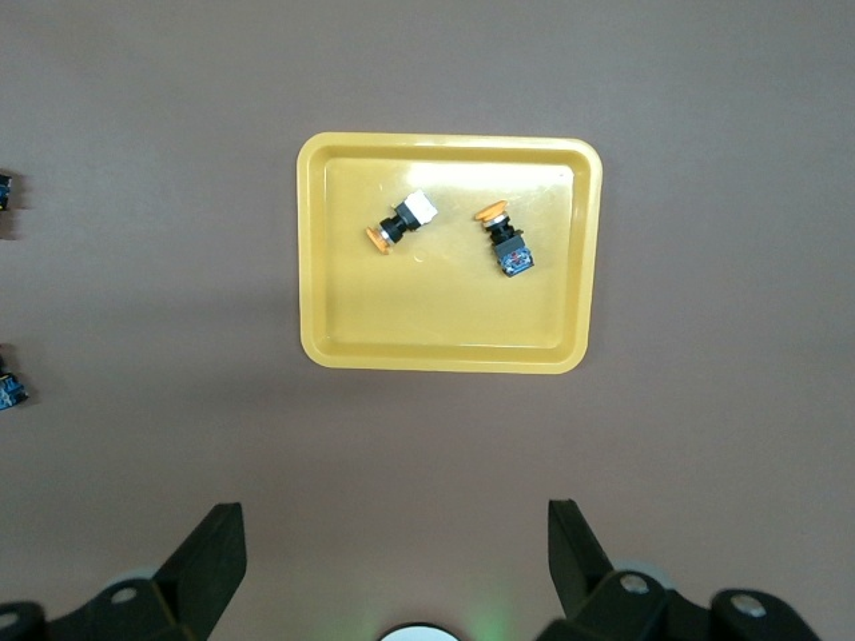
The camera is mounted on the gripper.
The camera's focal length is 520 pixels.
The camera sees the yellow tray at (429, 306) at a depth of 0.618 meters.
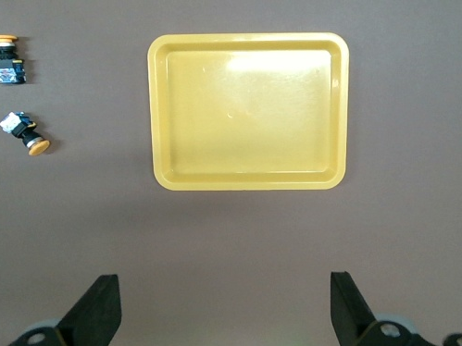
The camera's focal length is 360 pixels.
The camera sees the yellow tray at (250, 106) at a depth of 0.628 meters.
